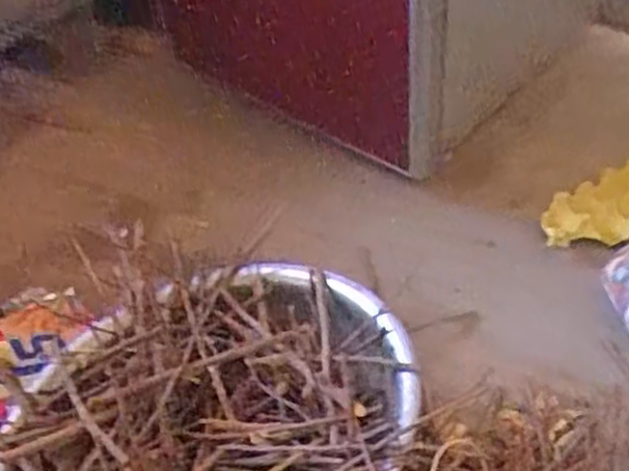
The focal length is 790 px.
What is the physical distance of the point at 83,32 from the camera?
1197 millimetres

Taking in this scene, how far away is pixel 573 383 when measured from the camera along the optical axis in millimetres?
903

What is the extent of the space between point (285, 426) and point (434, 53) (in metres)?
0.541

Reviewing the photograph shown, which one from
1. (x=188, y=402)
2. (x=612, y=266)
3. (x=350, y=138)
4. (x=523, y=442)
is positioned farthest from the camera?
(x=350, y=138)

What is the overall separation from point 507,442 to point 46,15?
87.5cm

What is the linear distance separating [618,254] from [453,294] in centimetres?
21.7

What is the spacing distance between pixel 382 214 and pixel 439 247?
10.6 cm

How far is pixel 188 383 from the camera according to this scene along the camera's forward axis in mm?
775

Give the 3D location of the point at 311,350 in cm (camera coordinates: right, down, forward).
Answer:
(-0.2, 11.7, 79.8)

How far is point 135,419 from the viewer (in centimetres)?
76.2

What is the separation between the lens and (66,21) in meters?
1.187

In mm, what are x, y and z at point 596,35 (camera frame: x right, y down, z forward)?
(459, -325, 1276)

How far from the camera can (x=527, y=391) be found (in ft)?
2.948

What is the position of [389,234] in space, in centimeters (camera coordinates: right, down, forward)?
(10.8, -0.1, 112.5)

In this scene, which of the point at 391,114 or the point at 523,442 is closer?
the point at 523,442

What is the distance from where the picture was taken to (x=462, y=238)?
108.0 cm

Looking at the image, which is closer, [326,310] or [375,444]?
[375,444]

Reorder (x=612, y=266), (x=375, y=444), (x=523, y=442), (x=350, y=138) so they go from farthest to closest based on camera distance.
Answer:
(x=350, y=138), (x=612, y=266), (x=523, y=442), (x=375, y=444)

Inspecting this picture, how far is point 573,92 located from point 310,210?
439 millimetres

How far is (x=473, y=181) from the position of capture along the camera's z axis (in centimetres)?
114.4

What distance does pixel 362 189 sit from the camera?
3.804 ft

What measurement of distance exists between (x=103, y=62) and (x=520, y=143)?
24.85 inches

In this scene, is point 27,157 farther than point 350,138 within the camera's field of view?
Yes
